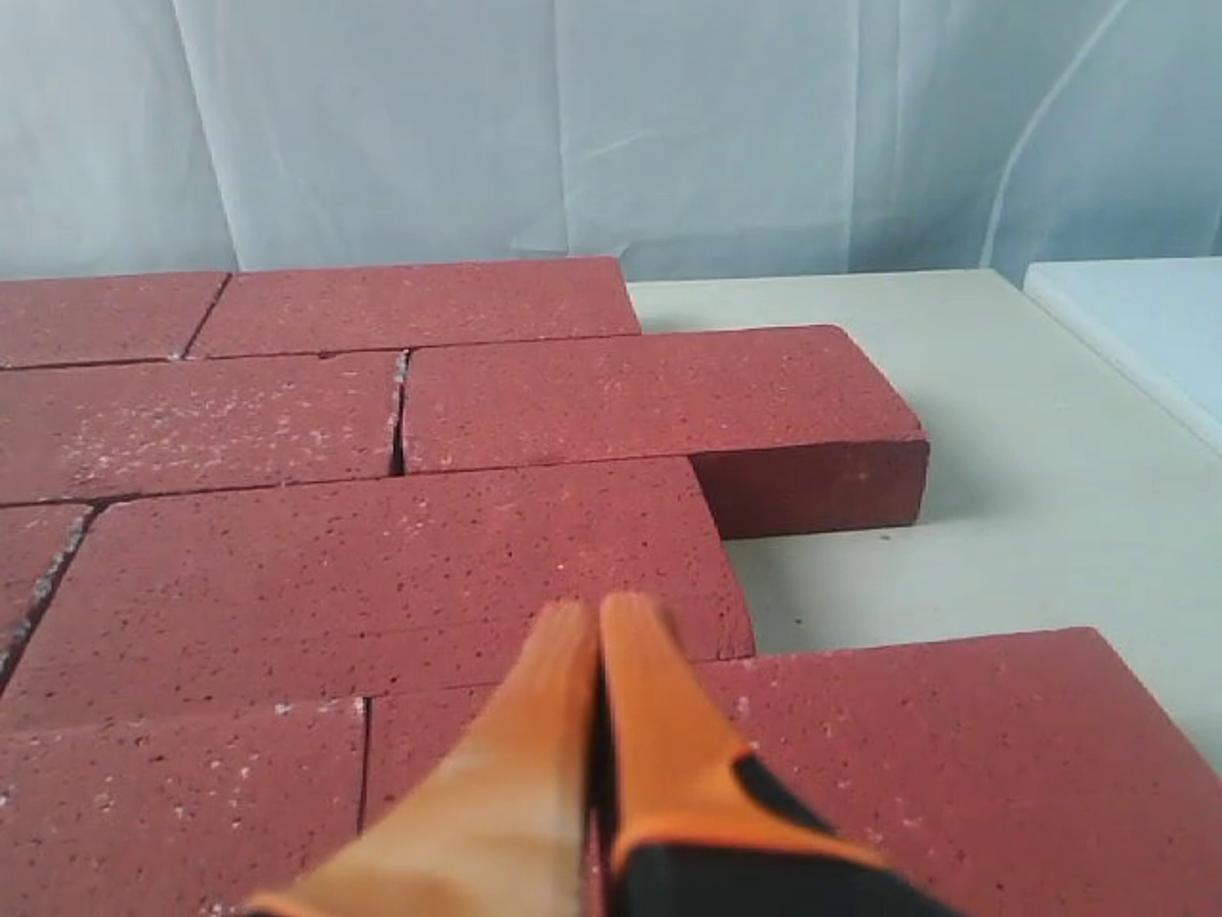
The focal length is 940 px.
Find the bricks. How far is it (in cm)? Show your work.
Pixel: (365, 575)
Edge pixels: (44, 618), (727, 556)
Size in the image = √((727 − 44)² + (618 − 556)²) = 686 px
Physical size ≈ 23.6 cm
Depth = focal length × physical size ÷ size in the image = 940 × 23.6 ÷ 686 = 32.3 cm
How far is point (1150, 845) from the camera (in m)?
0.242
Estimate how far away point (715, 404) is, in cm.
44.3
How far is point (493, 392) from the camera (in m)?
0.451
